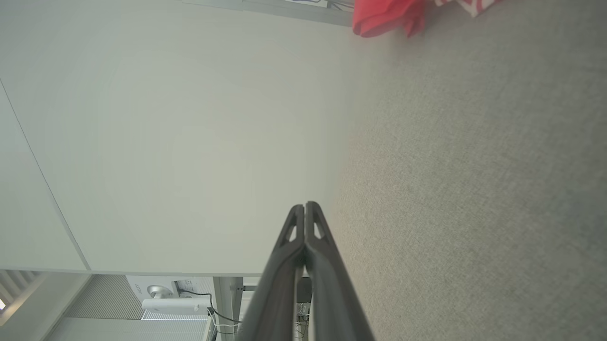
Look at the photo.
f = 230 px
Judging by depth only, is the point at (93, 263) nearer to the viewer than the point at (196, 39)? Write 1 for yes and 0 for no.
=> 0
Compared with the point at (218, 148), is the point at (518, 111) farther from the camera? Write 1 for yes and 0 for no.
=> 0
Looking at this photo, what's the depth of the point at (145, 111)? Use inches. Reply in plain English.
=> About 25.6 inches.
